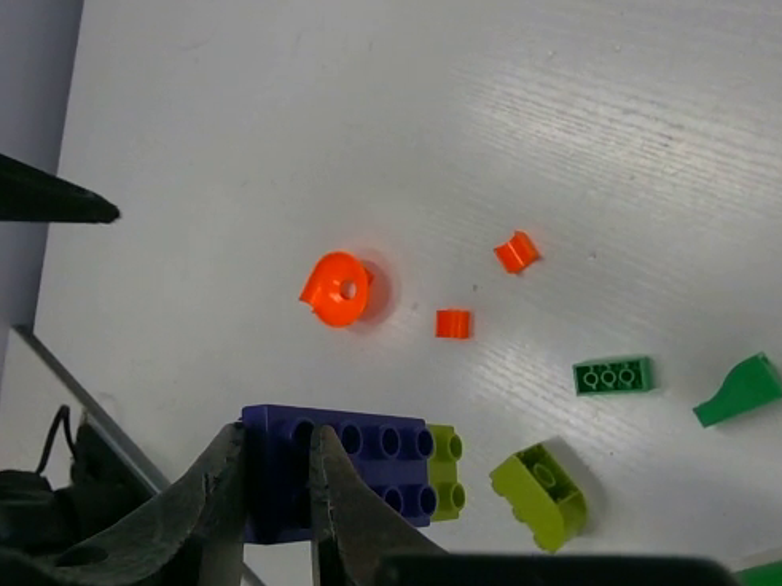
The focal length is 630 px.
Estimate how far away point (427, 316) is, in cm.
36.7
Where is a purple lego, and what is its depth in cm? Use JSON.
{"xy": [391, 449], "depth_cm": 17.3}
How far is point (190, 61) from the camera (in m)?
0.496
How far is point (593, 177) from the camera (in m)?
0.298
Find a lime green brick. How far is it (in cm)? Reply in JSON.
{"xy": [443, 473], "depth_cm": 19.2}
